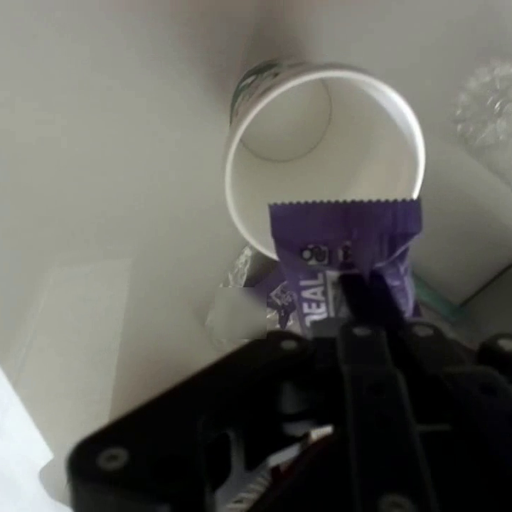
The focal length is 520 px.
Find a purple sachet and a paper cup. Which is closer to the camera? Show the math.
Purple sachet: at (340, 237), depth: about 16.4 cm
Paper cup: at (325, 144), depth: about 33.9 cm
Depths: 16.4 < 33.9
Closer: purple sachet
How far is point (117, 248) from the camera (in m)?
0.36
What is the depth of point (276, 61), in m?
0.31
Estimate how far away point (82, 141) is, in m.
0.32
